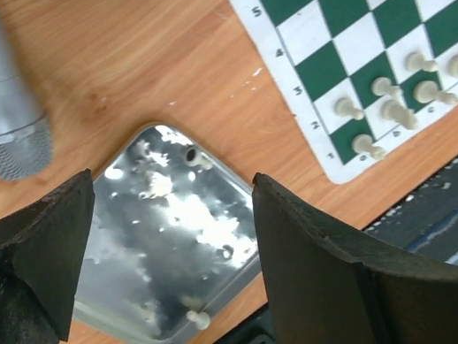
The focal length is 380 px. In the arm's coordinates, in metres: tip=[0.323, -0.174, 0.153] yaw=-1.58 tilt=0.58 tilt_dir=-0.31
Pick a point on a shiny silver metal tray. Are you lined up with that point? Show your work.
Shiny silver metal tray: pixel (171, 259)
Where the gripper would land: (136, 94)
Gap right in the picture ≈ 0.029 m
Gap up in the picture ≈ -0.153 m
Picture right, in the arm's axes = (cos(yaw), sin(yaw)) = (cos(-1.58), sin(-1.58)) = (-0.009, -1.000)
Picture up, in the arm's axes = (-sin(yaw), cos(yaw)) = (1.000, -0.009)
Move = gap right · picture right + gap up · picture up = 0.029 · (-0.009, -1.000) + (-0.153) · (1.000, -0.009) = (-0.153, -0.028) m
Target = tip + move = (0.323, -0.174) + (-0.153, -0.028) = (0.170, -0.202) m
Length of the move = √((-0.153)² + (-0.028)²) = 0.156 m
Lined up (within 0.02 m)? 0.156 ≥ 0.02, so no
